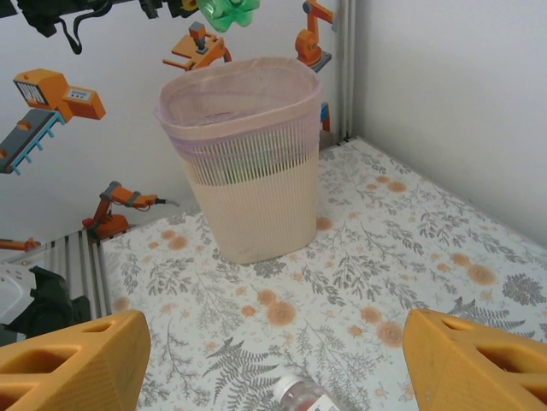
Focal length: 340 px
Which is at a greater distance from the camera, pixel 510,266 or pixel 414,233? pixel 414,233
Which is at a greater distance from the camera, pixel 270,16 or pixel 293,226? pixel 270,16
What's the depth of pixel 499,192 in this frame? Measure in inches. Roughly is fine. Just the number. 26
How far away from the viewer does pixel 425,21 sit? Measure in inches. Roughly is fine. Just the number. 27
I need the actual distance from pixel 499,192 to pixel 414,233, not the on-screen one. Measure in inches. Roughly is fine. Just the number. 8
